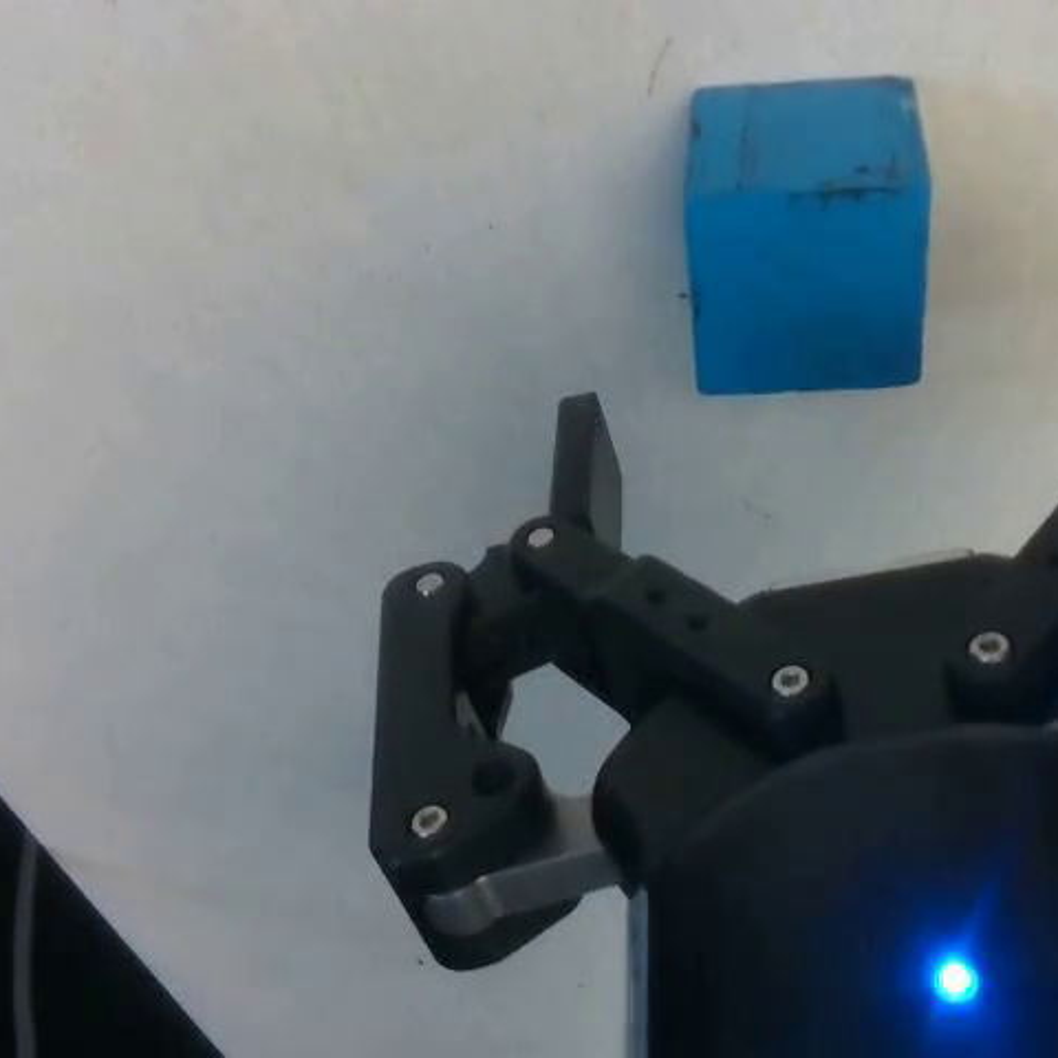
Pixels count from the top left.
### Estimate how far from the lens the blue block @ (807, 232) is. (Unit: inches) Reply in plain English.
In this image, the depth of the blue block @ (807, 232) is roughly 10.6 in.

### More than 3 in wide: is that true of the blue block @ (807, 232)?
No

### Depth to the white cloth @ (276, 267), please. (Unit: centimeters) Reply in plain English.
The range from the camera to the white cloth @ (276, 267) is 34.2 cm.

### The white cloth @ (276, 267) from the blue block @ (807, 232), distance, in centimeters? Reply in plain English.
The vector from the white cloth @ (276, 267) to the blue block @ (807, 232) has a length of 14.6 cm.

